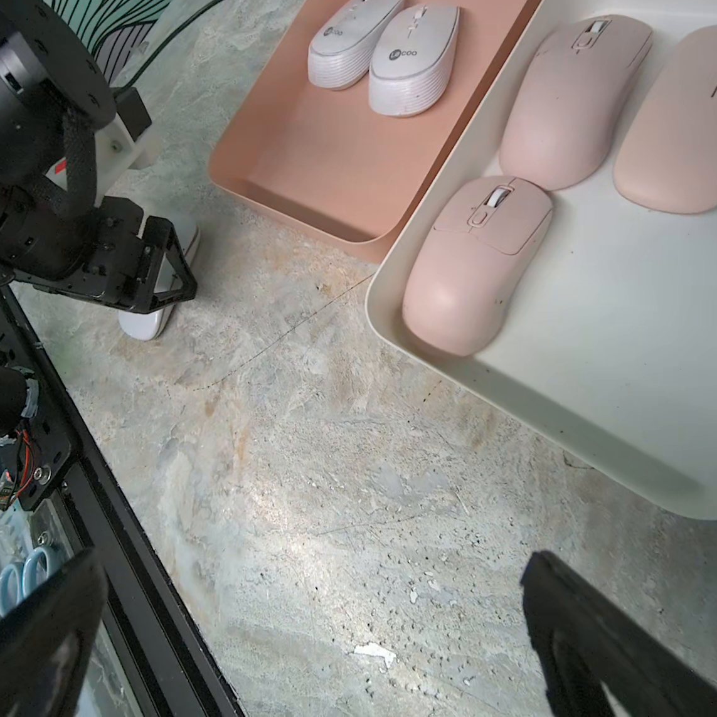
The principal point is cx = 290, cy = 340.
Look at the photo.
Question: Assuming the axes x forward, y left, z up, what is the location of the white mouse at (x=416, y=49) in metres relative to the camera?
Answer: 0.305, -0.080, 0.194

